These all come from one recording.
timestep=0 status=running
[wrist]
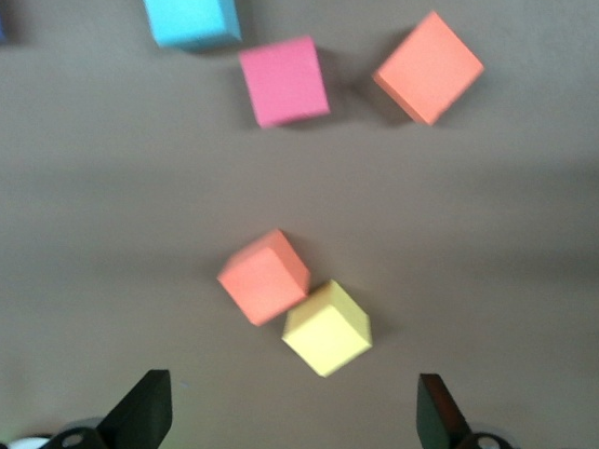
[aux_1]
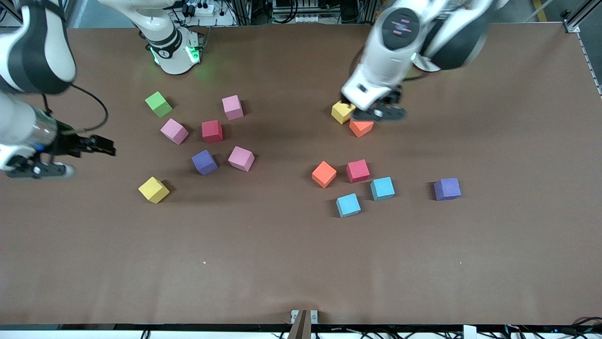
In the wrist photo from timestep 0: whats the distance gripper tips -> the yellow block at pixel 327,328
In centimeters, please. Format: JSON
{"answer_cm": 25.0}
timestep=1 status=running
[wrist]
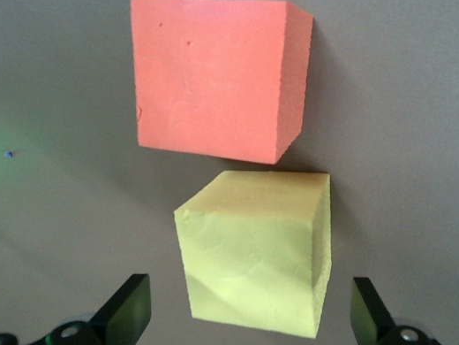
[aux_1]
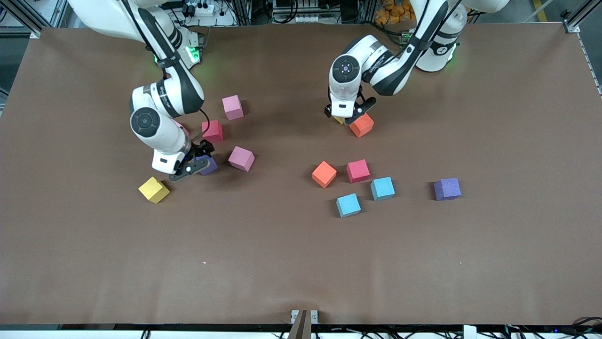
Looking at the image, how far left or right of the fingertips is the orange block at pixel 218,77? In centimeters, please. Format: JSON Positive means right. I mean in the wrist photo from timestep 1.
{"right_cm": -1.0}
